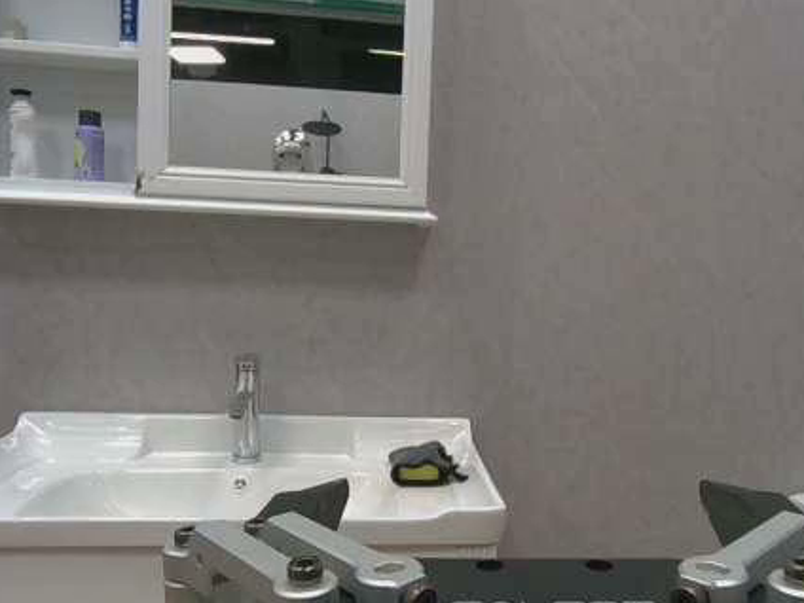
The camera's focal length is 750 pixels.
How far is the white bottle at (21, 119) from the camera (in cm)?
123.0
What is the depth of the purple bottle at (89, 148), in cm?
123.9
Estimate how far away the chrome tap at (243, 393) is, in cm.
133.0
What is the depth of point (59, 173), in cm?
129.2
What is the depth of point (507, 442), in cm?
145.3
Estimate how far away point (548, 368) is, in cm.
145.4
